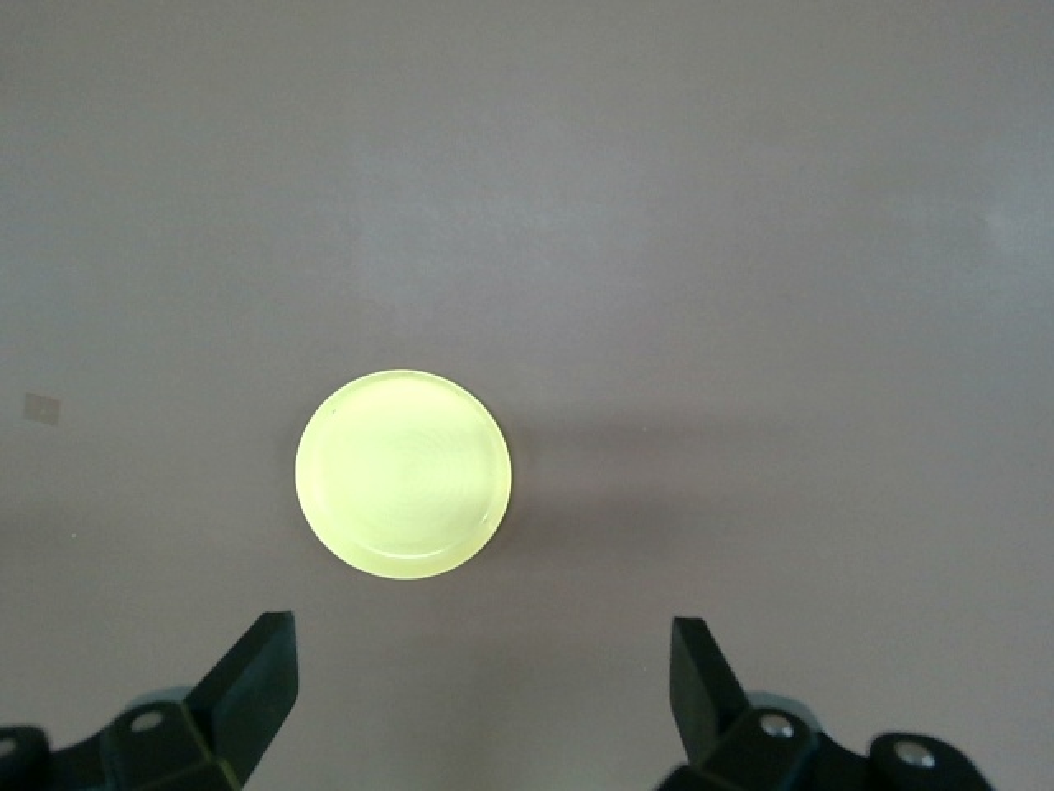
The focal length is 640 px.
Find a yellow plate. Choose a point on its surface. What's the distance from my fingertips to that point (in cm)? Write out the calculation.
Where the fingertips would meet: at (489, 630), depth: about 16.4 cm
Yellow plate: at (404, 470), depth: about 56.4 cm
Ahead = object depth - fingertip depth = 56.4 - 16.4 = 40.0 cm
Right of the fingertips: about -10.1 cm
Down from the fingertips: about 0.4 cm
Total distance = sqrt(ahead^2 + right^2 + down^2) = sqrt(40.0^2 + (-10.1)^2 + 0.4^2) = 41.3 cm
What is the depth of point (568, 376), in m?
0.558
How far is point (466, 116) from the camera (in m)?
0.528
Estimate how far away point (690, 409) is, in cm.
56.4
